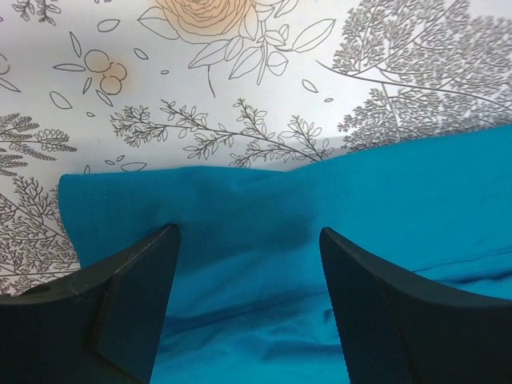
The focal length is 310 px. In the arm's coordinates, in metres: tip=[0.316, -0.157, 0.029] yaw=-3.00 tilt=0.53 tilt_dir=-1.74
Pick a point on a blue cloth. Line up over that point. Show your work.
Blue cloth: pixel (426, 204)
Spot straight below the gripper: (244, 226)
Offset right in the image ≈ 0.099 m
Offset up in the image ≈ 0.006 m
Image right, in the arm's axes = (cos(yaw), sin(yaw)) = (cos(-3.00), sin(-3.00)) = (-0.990, -0.141)
Image up, in the arm's axes = (-sin(yaw), cos(yaw)) = (0.141, -0.990)
Move = offset right · image right + offset up · image up = 0.099 · (-0.990, -0.141) + 0.006 · (0.141, -0.990) = (-0.097, -0.020) m
New position = tip + move = (0.316, -0.157) + (-0.097, -0.020) = (0.219, -0.177) m
Length of the move = √((-0.097)² + (-0.020)²) = 0.099 m
Already lined up (within 0.02 m)? 0.099 ≥ 0.02, so no
